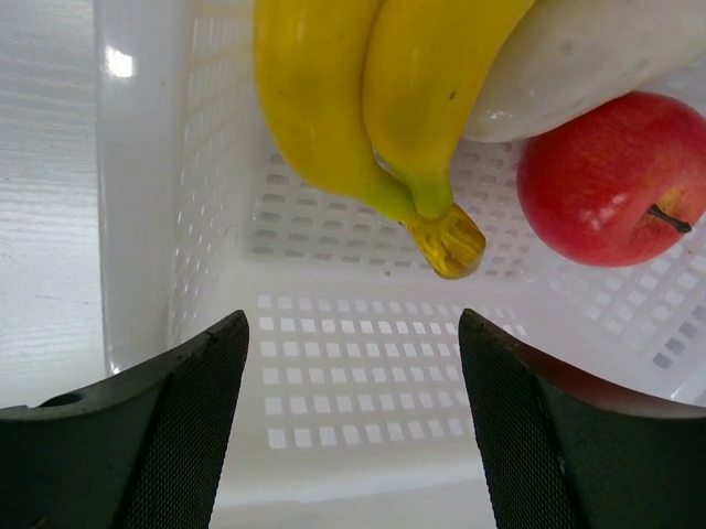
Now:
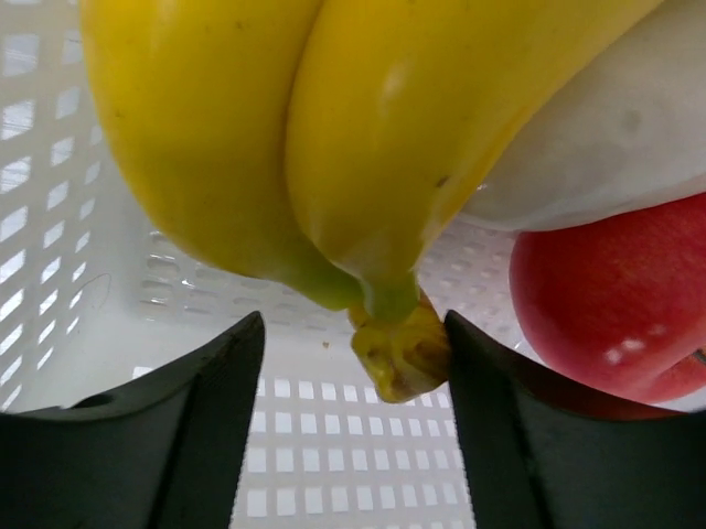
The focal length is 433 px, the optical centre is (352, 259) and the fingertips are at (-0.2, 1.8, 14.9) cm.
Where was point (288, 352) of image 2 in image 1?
[358, 283]
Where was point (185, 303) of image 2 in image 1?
[285, 247]
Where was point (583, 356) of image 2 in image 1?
[573, 228]
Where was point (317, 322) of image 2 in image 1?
[378, 255]
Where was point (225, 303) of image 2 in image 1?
[313, 244]
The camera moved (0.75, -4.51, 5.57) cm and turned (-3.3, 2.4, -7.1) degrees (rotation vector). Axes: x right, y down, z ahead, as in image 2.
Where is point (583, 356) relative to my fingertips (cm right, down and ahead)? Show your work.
In image 1: (573, 228)
Lens distortion: small
With the camera's turn undone = (573, 228) rotated by (3.3, -2.4, 7.1) degrees = (555, 230)
Shift in y = 230 - 356 = -126 px
Pixels from centre = 230 - 259 = -29 px
Depth = (focal length · move down - pixels from centre · move ahead) / shift = (433 · (-4.51) - (-29) · 5.57) / (-126) = (-1952.83 - (-161.53)) / (-126) = -1791.3 / (-126) = 14.2 cm
Right of the camera ≈ 7.7 cm
Down from the camera ≈ 3.3 cm
Offset = (right, down, depth) - fingertips = (7.7, 3.3, 14.2) - (-0.2, 1.8, 14.9) = (7.9, 1.5, -0.7) cm
Between the fingers? no
